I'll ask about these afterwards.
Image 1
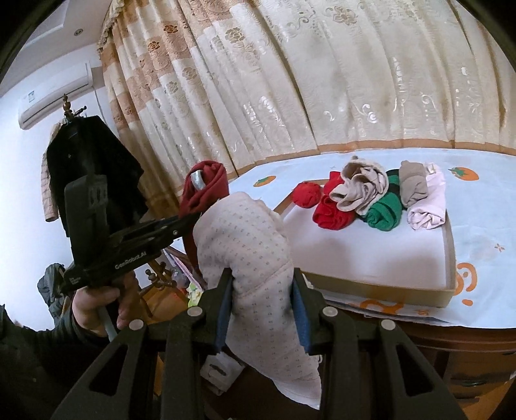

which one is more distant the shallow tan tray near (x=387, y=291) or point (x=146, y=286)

point (x=146, y=286)

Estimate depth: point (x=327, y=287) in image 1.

20.8 cm

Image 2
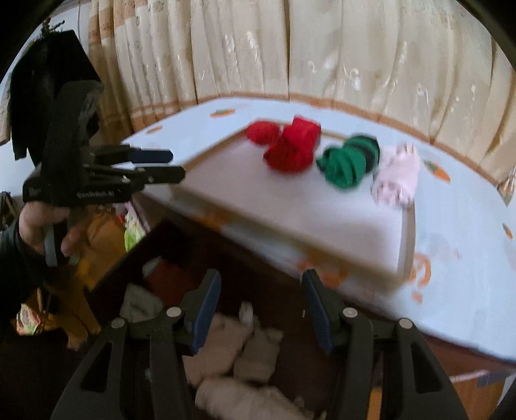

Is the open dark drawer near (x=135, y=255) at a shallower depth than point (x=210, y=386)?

no

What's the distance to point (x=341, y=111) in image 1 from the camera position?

54.2 cm

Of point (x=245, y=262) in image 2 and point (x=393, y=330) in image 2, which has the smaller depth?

point (x=393, y=330) in image 2

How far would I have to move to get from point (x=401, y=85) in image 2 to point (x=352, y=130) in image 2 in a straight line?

24.0 cm

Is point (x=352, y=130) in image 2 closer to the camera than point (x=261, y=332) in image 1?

no

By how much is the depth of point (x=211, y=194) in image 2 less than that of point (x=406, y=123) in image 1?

16.2 cm

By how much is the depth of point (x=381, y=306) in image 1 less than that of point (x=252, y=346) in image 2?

7.8 cm

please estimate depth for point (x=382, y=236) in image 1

24.8 cm

